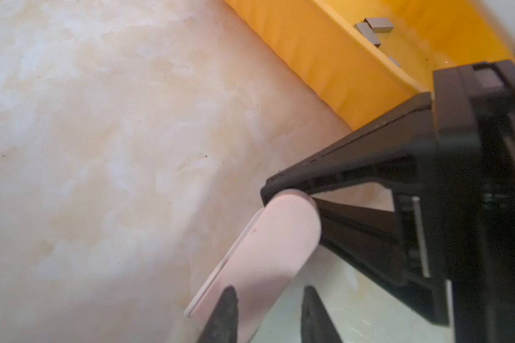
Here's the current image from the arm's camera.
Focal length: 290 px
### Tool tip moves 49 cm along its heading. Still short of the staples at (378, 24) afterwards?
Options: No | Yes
No

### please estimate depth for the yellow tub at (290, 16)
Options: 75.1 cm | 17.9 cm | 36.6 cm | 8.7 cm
17.9 cm

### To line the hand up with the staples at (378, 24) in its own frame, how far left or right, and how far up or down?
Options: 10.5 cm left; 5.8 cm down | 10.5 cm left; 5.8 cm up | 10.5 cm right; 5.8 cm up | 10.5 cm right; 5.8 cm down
10.5 cm right; 5.8 cm up

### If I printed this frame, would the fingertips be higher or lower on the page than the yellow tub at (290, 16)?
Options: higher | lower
lower

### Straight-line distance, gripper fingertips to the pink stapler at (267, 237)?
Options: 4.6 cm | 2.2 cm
2.2 cm

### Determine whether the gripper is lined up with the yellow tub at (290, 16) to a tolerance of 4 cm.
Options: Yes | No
No

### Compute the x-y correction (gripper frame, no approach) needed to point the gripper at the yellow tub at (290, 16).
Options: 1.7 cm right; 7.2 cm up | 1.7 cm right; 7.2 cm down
1.7 cm right; 7.2 cm up

